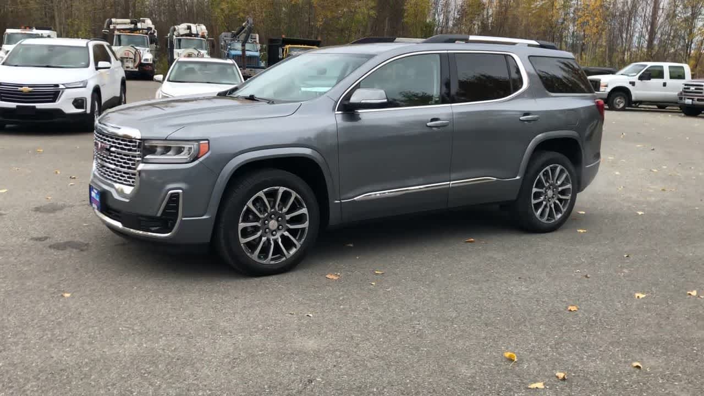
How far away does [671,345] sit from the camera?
174 inches

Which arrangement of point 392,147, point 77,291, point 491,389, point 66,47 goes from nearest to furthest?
point 491,389
point 77,291
point 392,147
point 66,47

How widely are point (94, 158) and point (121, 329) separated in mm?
2003

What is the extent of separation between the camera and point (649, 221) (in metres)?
7.95

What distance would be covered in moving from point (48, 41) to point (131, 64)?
2327 cm

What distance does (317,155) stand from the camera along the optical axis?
554 cm

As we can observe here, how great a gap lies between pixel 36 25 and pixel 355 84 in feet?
188

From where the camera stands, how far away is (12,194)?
812cm

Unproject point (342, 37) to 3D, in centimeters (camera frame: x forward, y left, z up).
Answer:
(4881, 60, 1061)

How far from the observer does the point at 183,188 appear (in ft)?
16.6

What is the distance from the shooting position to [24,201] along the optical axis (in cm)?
780

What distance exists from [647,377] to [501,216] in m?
4.05

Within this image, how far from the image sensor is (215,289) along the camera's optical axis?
5.18m

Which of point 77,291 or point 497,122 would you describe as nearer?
point 77,291

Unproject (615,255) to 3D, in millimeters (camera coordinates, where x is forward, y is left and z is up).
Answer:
(6465, -2299, -502)

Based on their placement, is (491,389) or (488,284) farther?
(488,284)

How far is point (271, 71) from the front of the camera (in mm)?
6875

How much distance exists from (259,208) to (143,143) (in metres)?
0.94

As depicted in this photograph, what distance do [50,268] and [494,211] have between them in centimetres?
467

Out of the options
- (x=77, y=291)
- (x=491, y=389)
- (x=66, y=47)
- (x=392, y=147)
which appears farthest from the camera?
(x=66, y=47)

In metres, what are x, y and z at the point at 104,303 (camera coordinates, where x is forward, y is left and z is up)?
(4.79, 1.60, -0.69)

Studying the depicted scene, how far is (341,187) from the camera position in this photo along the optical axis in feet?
18.8
